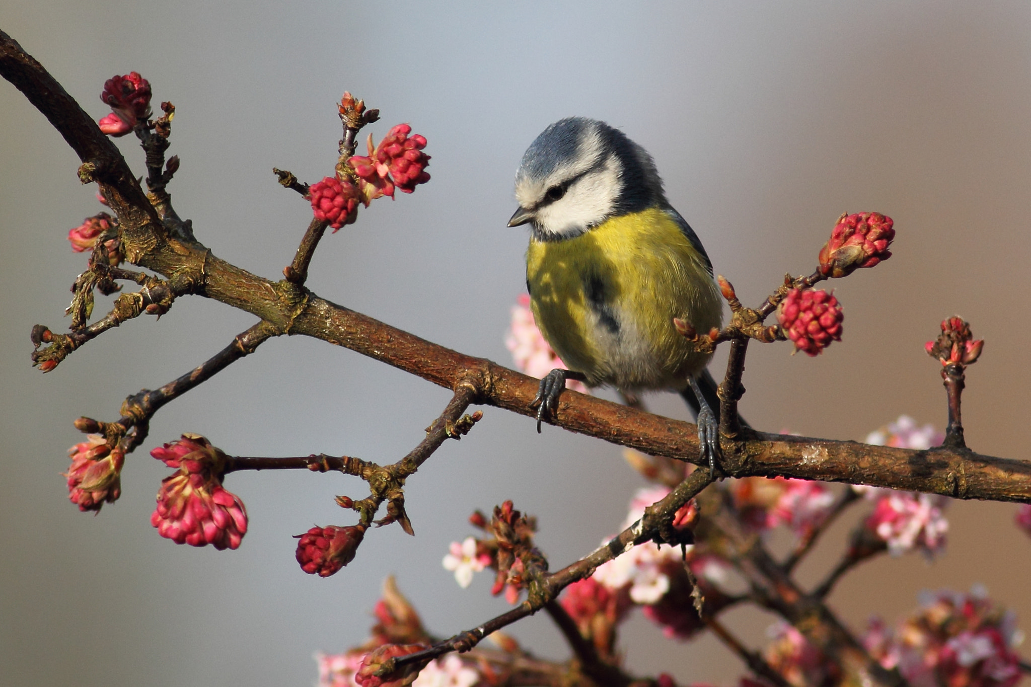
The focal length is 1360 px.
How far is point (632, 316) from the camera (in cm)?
30.9
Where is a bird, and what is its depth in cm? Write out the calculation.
Location: (613, 271)
Edge pixels: (558, 123), (713, 472)
Apparent size = sqrt((713 - 558)^2 + (472 - 123)^2) = 382 px
Real size: about 9.0 cm
Distance from the camera = focal length * real size / apparent size = 1360 * 9.0 / 382 = 32.0 cm
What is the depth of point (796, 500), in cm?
28.9
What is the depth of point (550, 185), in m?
0.328
